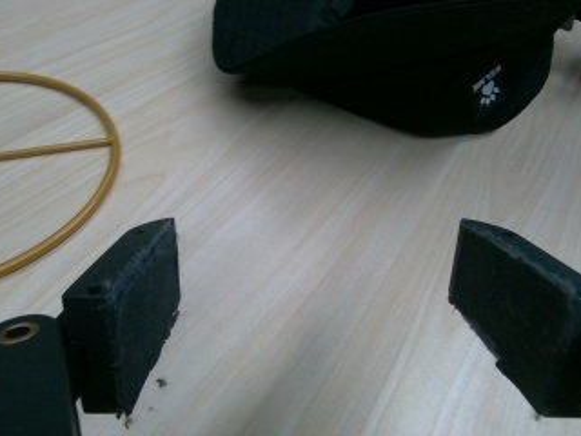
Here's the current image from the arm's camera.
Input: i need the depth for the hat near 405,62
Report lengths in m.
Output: 0.236 m
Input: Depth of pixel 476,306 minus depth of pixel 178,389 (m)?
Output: -0.061 m
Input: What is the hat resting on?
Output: The hat is resting on a light wood-grain surface.
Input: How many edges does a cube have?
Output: 12 edges
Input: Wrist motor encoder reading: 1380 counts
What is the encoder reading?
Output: 1380 counts
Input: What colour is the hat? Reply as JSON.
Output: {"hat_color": "black"}
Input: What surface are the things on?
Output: They are on a pale surface with a wood-grain pattern.
